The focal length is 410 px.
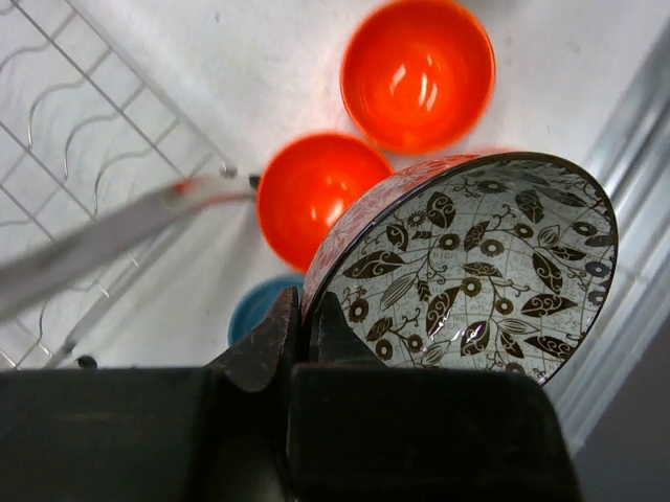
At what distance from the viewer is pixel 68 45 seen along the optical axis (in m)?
0.365

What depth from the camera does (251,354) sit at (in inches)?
3.44

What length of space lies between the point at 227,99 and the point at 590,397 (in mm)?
437

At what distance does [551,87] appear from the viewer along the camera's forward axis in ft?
1.123

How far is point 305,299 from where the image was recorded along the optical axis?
0.124 meters

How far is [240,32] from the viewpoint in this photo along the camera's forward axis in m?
0.354

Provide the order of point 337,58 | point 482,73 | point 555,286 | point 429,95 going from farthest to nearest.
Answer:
1. point 337,58
2. point 429,95
3. point 482,73
4. point 555,286

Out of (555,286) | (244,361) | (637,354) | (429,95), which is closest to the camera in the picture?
(244,361)

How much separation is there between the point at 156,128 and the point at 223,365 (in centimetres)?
34.9

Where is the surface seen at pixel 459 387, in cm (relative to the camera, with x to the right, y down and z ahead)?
(1.1, 1.1, 3.3)

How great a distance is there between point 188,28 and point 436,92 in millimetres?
221

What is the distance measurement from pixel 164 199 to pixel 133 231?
1.18 inches

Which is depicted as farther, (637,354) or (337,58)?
(637,354)

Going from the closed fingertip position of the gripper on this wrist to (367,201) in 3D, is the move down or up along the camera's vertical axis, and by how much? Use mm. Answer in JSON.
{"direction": "up", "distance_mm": 33}

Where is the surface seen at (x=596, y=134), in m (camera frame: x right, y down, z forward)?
(0.230, -0.103, 0.347)

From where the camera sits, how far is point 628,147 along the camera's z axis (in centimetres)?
34.8

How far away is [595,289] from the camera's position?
0.497 ft

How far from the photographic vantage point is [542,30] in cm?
33.6

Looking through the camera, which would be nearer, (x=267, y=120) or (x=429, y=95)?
(x=429, y=95)

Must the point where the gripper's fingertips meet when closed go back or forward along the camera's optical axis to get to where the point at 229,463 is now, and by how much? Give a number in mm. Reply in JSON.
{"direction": "back", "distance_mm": 96}

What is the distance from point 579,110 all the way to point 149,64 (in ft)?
1.235

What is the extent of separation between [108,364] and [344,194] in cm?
29.7

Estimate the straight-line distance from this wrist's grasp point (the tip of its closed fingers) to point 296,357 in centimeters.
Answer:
4.2

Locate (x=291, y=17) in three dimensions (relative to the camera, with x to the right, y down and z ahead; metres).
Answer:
(-0.030, -0.204, 0.349)

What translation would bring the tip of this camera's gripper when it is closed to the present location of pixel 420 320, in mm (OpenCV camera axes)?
(48, 13, 37)

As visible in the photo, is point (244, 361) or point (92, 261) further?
point (92, 261)

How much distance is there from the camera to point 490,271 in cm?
17.8
